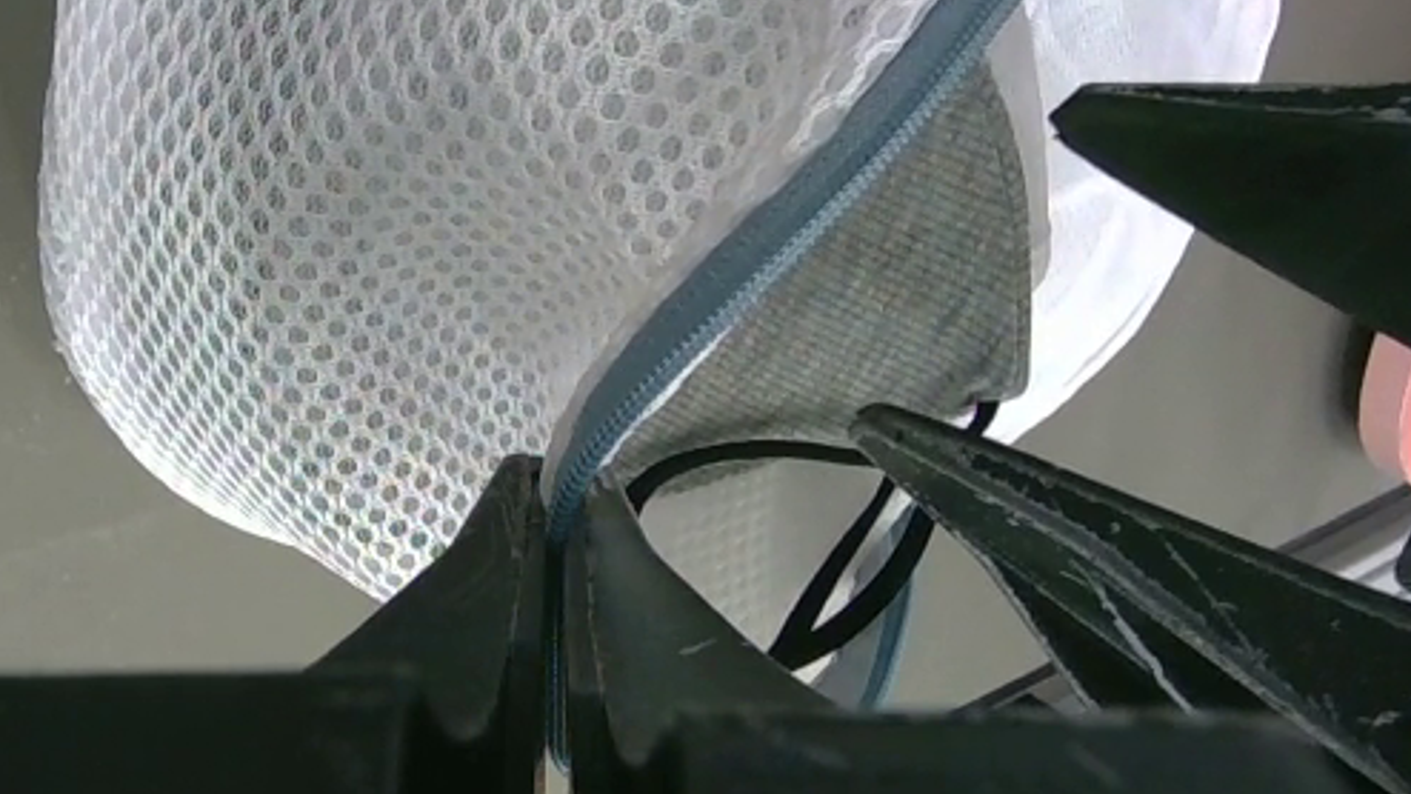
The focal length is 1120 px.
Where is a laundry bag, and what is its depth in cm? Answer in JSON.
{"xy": [575, 35], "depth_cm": 12.6}
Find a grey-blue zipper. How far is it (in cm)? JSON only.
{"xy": [943, 49], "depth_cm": 10.3}
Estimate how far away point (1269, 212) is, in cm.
17.0
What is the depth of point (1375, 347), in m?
0.41
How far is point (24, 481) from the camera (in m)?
0.21
